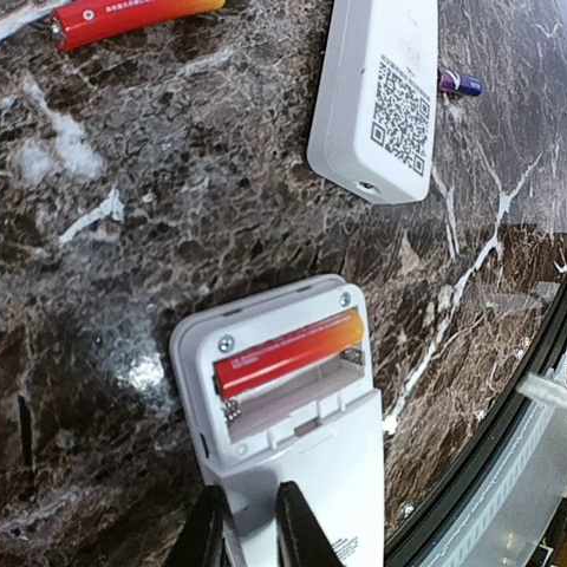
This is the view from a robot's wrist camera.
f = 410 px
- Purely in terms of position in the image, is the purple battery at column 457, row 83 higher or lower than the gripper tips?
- Higher.
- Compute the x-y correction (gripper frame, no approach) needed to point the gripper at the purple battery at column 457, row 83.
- Right: 89 millimetres, up: 108 millimetres.
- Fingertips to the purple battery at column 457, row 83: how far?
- 172 millimetres.
